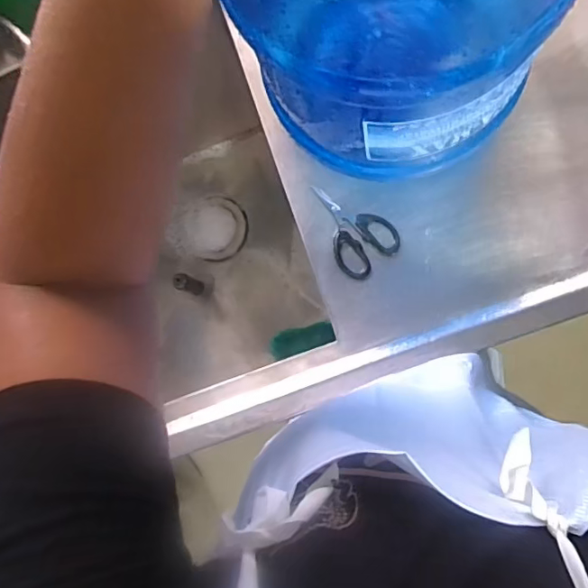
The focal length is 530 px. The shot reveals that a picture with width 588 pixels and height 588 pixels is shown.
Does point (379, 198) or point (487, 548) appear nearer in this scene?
point (487, 548)

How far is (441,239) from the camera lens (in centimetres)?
56.0

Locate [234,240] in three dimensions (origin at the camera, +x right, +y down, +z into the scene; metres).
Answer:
(-0.106, -0.095, 0.975)

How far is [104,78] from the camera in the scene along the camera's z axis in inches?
8.75

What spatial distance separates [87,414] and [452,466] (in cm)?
18.3

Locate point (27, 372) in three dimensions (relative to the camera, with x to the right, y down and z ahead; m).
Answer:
(-0.117, 0.035, 0.238)

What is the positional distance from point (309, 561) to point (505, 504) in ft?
0.324

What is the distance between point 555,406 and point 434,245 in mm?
865

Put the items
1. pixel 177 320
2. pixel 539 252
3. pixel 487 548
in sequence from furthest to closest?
1. pixel 177 320
2. pixel 539 252
3. pixel 487 548

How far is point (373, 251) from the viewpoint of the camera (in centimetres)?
56.4

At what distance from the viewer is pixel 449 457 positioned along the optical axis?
283mm

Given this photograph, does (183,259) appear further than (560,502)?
Yes

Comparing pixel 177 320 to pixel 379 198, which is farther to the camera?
pixel 177 320

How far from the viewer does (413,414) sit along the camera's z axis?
333mm

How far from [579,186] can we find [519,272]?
0.342ft

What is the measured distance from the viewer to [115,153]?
245 millimetres

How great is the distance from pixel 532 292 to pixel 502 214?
8.8 cm

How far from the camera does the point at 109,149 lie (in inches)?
9.51

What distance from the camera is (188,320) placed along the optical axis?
0.972 m

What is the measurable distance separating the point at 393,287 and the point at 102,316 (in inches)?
14.35

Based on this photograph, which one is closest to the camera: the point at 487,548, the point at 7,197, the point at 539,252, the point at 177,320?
the point at 487,548

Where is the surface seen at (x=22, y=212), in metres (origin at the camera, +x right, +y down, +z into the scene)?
(-0.116, -0.034, 0.237)

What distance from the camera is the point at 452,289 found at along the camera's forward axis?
1.821 feet
